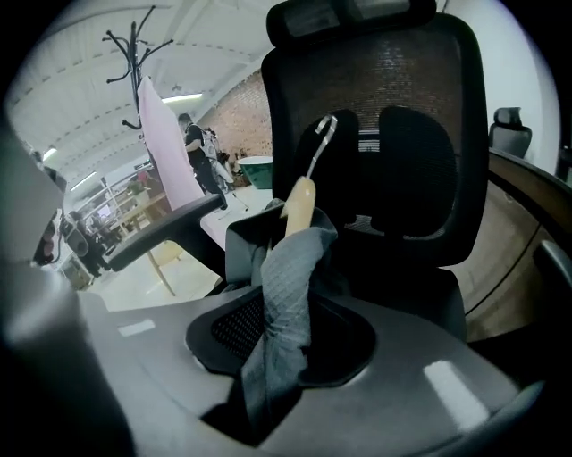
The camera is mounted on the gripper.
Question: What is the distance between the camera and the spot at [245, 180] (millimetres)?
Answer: 3286 millimetres.

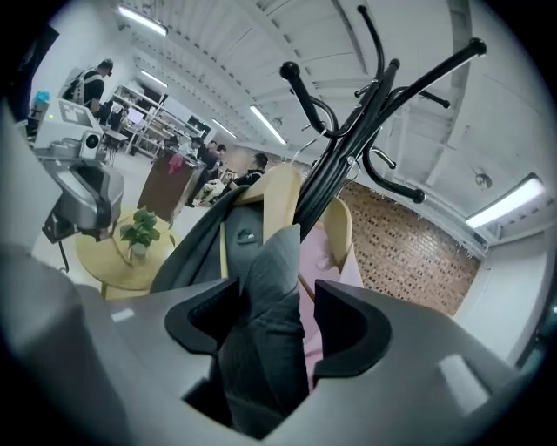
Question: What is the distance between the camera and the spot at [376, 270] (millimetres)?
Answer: 1753 millimetres.

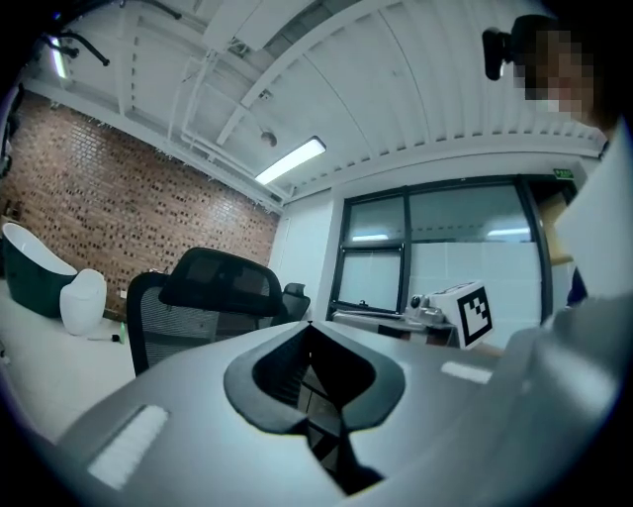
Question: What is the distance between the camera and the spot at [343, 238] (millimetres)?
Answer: 2255 millimetres.

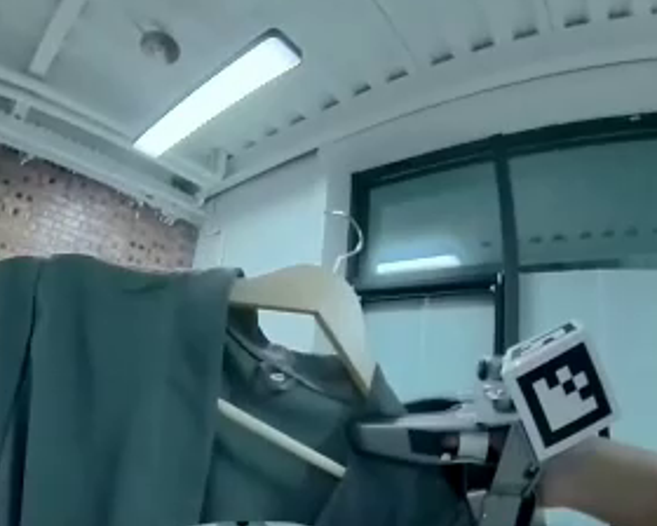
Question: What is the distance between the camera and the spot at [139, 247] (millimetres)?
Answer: 2548 millimetres.

